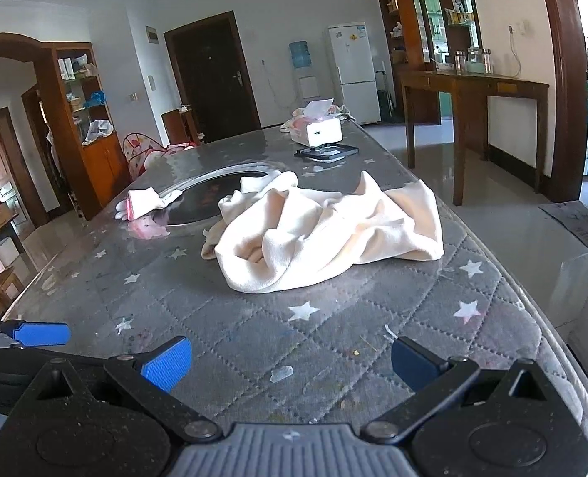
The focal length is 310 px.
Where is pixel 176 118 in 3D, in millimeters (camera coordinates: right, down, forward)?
(-1540, -1619, 3674)

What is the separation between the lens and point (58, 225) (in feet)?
10.84

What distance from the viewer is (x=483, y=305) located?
0.21 metres

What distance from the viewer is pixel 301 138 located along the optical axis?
2.320 feet

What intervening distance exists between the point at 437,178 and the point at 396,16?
286.9cm

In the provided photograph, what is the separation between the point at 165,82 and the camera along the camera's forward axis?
143.58 inches

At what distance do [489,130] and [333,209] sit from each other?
8.623ft

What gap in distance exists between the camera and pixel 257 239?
299 mm

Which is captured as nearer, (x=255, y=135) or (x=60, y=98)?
(x=255, y=135)

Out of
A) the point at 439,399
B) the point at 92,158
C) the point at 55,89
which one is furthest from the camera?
the point at 92,158

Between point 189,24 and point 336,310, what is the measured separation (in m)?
4.83

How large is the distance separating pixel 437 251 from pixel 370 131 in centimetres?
368.4

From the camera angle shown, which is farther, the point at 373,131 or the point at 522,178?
the point at 373,131

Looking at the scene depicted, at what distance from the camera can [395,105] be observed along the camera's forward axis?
3.92 meters

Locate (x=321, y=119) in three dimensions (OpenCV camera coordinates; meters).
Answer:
(0.062, -0.274, 0.668)

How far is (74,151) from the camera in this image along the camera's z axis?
2628 mm

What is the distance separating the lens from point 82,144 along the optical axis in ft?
9.00

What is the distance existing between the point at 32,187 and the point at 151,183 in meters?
4.48

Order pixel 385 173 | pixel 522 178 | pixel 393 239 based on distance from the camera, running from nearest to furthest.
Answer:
pixel 393 239, pixel 385 173, pixel 522 178

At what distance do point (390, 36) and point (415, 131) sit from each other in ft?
5.45

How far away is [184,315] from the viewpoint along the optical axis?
0.27 metres

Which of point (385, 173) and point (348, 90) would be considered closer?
point (385, 173)

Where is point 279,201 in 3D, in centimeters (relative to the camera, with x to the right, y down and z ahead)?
(-1.4, -3.6, 29.7)
